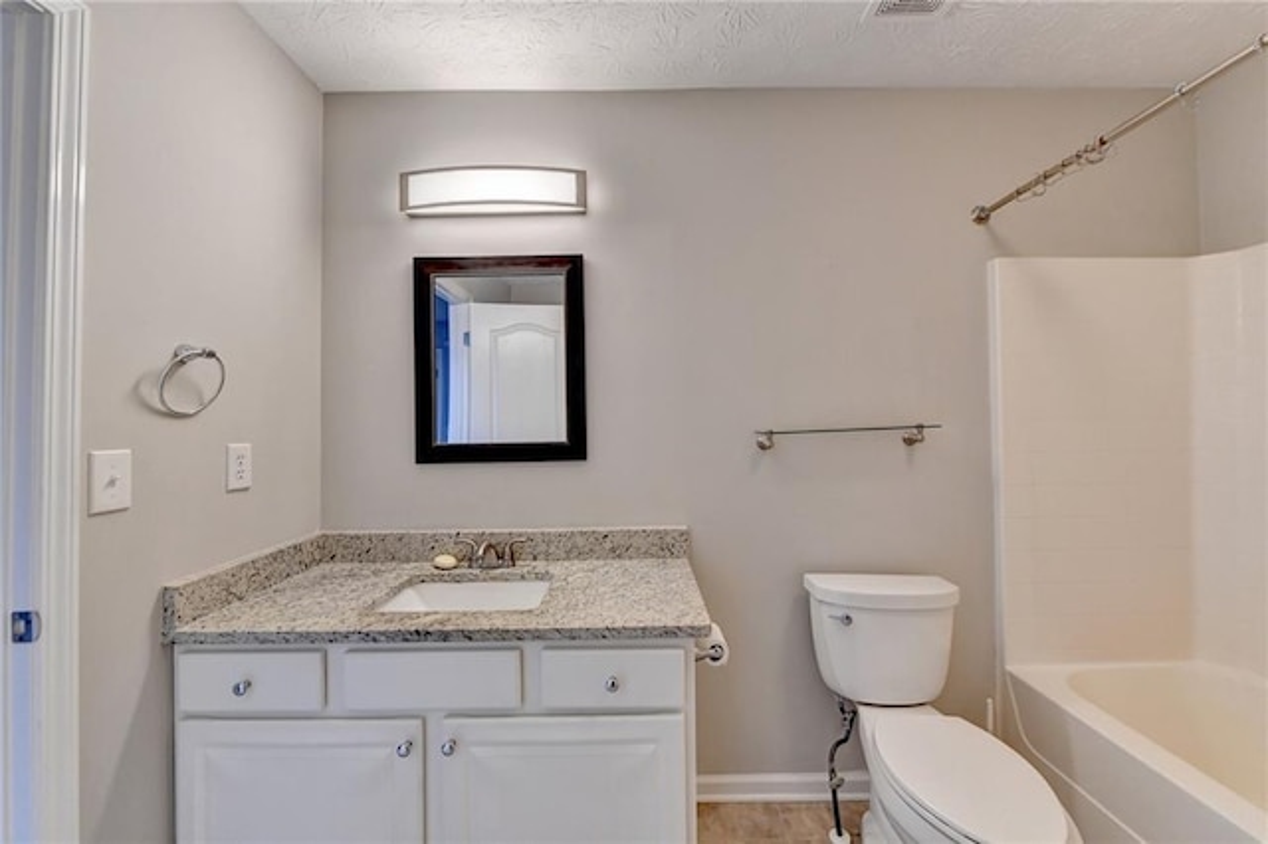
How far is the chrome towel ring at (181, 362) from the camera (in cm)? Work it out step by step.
Endpoints: (191, 344), (191, 418)
Physical size ~ 15.6 cm
Size in pixels = 418 - 344 = 74 px
Focal length ~ 620 px
Depth = focal length * physical size / size in pixels = 620 * 15.6 / 74 = 130.7 cm
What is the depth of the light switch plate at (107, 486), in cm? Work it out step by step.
Endpoints: (109, 449), (109, 513)
Physical size ~ 11.8 cm
Size in pixels = 513 - 449 = 64 px
Depth = focal length * physical size / size in pixels = 620 * 11.8 / 64 = 114.3 cm
